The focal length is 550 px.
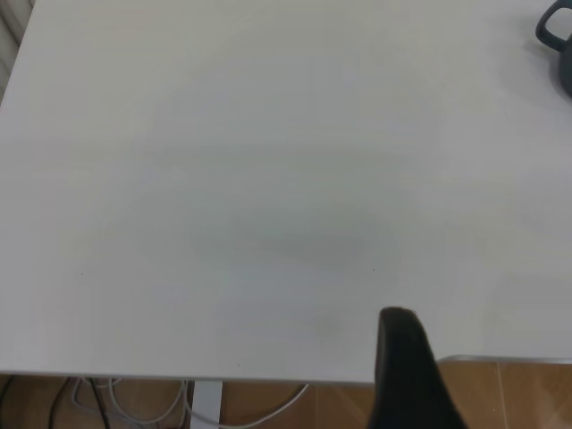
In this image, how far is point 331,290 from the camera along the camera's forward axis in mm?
505

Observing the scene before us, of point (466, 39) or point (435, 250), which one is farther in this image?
point (466, 39)

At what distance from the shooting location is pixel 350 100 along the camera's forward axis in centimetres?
59.8

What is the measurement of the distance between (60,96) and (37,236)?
0.554 feet

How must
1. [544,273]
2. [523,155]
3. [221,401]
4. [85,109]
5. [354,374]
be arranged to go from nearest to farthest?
[354,374] → [544,273] → [523,155] → [85,109] → [221,401]

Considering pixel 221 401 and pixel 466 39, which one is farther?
pixel 221 401

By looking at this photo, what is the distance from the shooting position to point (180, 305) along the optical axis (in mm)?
503

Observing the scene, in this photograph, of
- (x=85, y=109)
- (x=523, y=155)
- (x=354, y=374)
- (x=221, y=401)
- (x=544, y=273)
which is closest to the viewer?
(x=354, y=374)

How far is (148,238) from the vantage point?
533mm

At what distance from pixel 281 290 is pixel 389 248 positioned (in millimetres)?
110

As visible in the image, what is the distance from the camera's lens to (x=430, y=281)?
19.93 inches

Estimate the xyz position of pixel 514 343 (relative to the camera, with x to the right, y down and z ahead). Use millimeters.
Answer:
(193, 107, 479)

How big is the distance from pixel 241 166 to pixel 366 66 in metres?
0.187

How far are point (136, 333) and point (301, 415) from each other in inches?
44.90

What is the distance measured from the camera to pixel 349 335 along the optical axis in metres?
0.487

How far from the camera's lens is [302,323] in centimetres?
49.2

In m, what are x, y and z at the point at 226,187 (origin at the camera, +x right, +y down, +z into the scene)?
(-0.067, -0.034, 0.555)

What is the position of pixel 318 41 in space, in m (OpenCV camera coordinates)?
(0.030, -0.207, 0.635)

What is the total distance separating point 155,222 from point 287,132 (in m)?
0.166

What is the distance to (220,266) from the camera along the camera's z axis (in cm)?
51.9

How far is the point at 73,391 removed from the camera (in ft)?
5.414

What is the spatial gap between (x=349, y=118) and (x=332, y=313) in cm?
21.6

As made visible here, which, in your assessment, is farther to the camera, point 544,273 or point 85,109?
point 85,109
